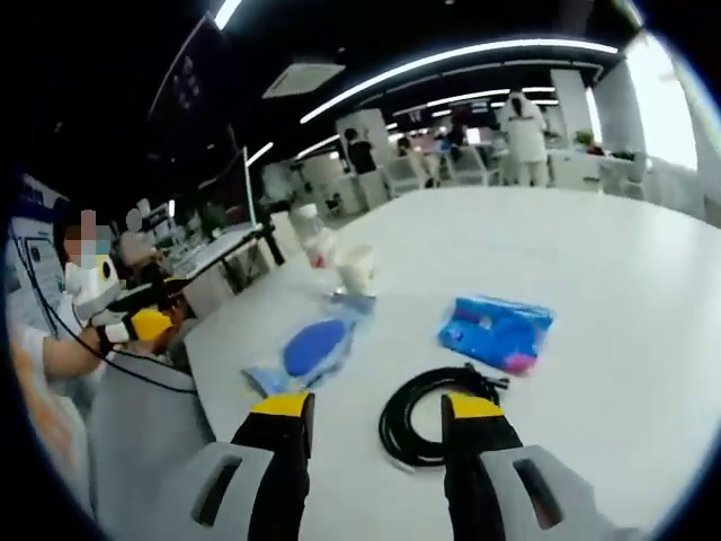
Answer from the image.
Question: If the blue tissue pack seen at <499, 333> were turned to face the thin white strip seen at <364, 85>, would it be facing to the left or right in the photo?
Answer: left

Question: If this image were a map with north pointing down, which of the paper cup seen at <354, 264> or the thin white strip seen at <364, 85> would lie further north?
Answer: the paper cup

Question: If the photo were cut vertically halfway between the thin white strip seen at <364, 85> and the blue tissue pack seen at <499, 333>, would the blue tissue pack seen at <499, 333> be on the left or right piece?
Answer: right

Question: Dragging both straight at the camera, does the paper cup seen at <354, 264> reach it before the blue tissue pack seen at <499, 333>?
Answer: no

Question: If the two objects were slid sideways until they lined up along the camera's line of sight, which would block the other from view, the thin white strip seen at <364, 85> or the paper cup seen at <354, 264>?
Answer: the paper cup

